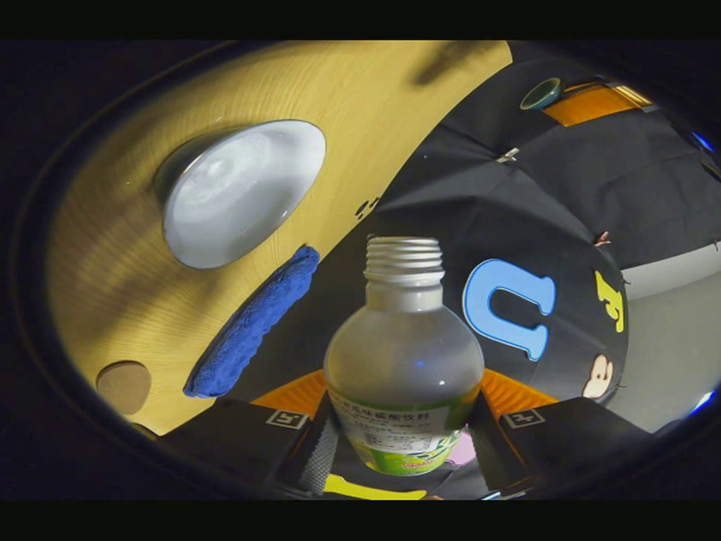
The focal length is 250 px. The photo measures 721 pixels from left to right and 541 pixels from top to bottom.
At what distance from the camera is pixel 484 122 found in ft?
1.517

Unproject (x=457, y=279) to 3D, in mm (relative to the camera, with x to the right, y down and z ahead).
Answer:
(247, 25, 571)

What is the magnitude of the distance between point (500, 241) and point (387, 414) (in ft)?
2.281

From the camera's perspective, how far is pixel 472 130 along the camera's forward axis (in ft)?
1.573

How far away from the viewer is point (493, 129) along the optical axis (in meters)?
0.456

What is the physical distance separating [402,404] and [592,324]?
86.7 cm

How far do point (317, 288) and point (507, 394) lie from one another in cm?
52.6

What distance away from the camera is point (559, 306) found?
52.4 centimetres

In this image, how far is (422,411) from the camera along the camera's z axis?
0.067 m

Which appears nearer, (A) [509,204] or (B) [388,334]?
(B) [388,334]

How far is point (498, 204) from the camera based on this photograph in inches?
24.79

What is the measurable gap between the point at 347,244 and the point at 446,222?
29.0cm

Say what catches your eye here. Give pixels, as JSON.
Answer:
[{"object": "water bottle", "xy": [404, 352]}]

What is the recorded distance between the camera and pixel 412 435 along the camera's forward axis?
73 mm

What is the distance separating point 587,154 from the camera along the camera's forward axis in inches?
13.78

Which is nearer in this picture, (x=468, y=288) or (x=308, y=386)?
(x=308, y=386)

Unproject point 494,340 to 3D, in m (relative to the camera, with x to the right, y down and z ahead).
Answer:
(0.326, 0.198, 0.500)

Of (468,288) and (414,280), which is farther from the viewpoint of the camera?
(468,288)
